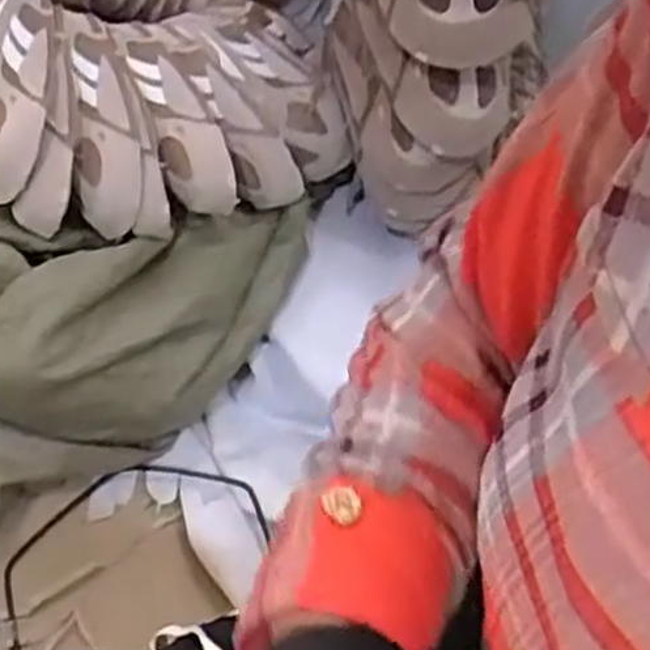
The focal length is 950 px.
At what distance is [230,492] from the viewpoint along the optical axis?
0.88 metres

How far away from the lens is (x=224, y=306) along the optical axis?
0.85 m

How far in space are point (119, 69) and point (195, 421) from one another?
34.4 centimetres

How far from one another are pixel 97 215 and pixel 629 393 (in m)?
0.68

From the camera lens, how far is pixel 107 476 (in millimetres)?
900

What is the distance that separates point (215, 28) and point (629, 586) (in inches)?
32.71

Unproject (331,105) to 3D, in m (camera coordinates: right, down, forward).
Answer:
(0.004, -0.225, 0.976)

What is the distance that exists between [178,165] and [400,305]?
0.50 metres

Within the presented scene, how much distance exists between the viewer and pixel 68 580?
837 millimetres

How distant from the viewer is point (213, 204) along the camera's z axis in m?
0.84

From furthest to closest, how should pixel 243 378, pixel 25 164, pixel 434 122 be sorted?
pixel 243 378 > pixel 434 122 > pixel 25 164

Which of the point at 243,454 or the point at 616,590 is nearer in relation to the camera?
the point at 616,590

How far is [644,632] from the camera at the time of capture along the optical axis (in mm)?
224

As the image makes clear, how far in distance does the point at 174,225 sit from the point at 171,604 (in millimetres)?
344

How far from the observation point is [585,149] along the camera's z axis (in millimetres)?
281

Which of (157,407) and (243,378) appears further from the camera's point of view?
(243,378)

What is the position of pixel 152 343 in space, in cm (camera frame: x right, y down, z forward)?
(-14.8, 1.5, 79.7)

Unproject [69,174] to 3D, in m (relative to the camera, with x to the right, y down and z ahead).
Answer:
(-0.222, -0.131, 0.800)

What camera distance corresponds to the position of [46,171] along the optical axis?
788 mm

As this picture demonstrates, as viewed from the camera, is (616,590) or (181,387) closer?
(616,590)

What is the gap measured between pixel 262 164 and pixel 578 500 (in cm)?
70.8

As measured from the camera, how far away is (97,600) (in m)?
0.84

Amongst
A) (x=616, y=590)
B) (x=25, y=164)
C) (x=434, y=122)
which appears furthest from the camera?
(x=434, y=122)
